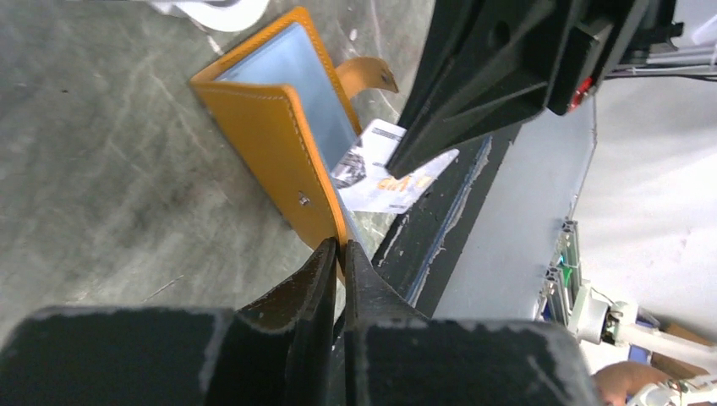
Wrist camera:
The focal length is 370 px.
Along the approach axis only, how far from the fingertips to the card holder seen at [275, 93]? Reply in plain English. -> 2.4 cm from the fingertips.
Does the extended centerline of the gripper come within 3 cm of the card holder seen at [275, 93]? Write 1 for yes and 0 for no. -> 0
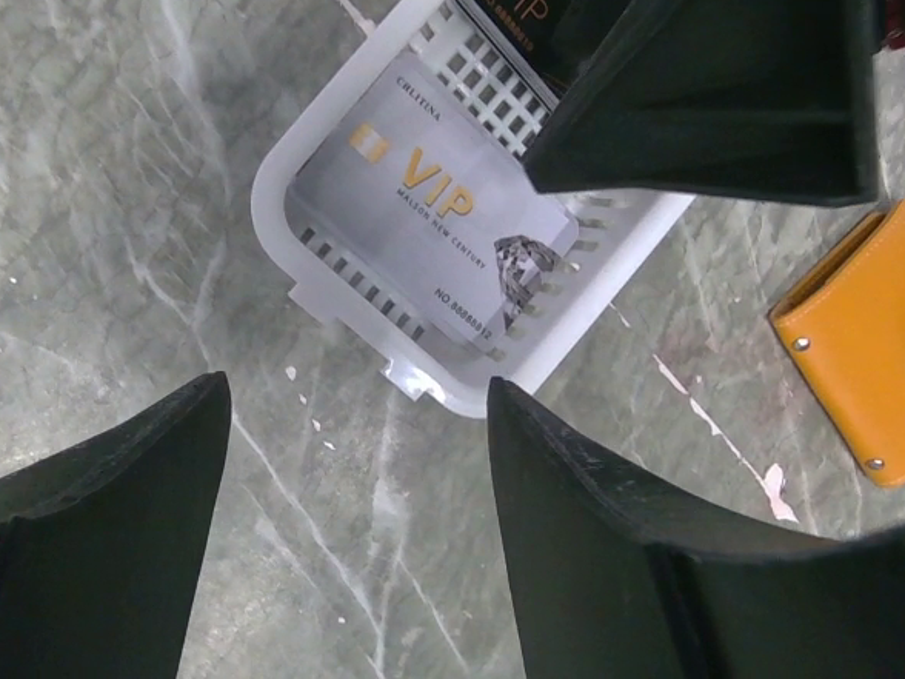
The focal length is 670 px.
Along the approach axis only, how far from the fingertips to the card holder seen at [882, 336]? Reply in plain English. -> 9.1 cm from the fingertips.
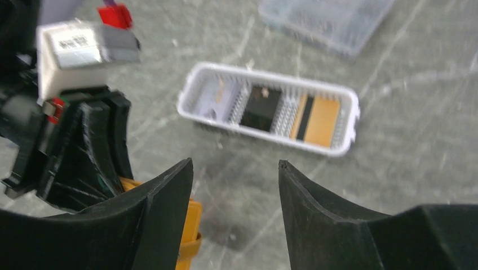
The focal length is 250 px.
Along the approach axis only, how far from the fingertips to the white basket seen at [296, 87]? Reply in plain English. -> 22.7 cm from the fingertips.
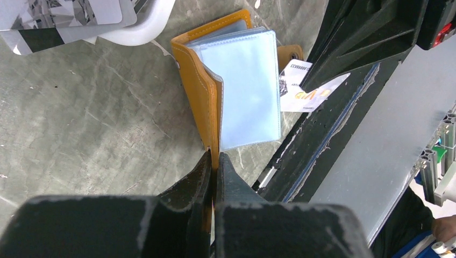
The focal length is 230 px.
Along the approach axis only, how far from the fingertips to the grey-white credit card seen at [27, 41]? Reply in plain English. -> 0.8 cm from the fingertips.
